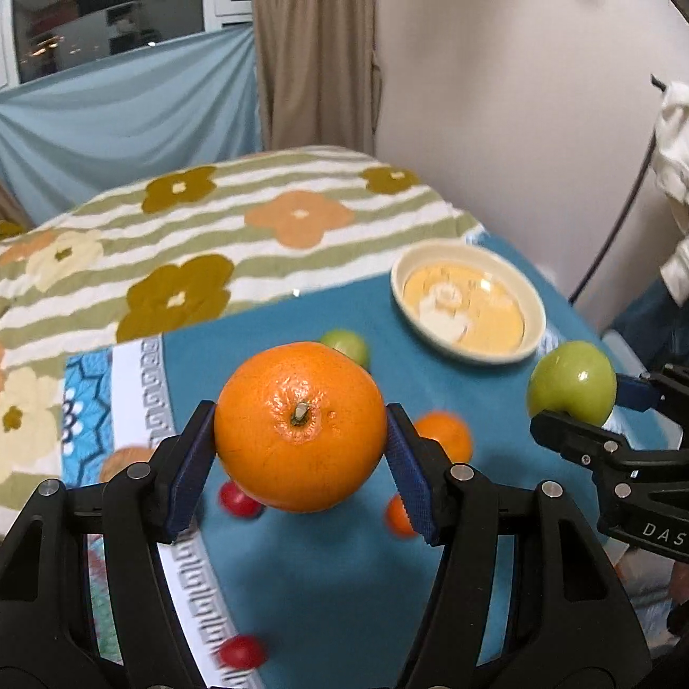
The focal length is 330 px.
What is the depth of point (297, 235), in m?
0.799
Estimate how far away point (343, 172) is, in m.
1.050
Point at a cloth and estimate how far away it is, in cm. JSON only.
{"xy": [317, 63], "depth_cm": 106.7}
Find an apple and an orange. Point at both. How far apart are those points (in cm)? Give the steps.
Apple: pixel (349, 343), depth ≈ 27.8 cm
Orange: pixel (299, 415), depth ≈ 9.0 cm
Gap in the image plane ≈ 4.3 cm
Depth gap = 27.8 - 9.0 = 18.8 cm
Total distance = √(gap in the image plane² + depth gap²) = √(4.3² + 18.8²) = 19.3 cm
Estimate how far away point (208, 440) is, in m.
0.097
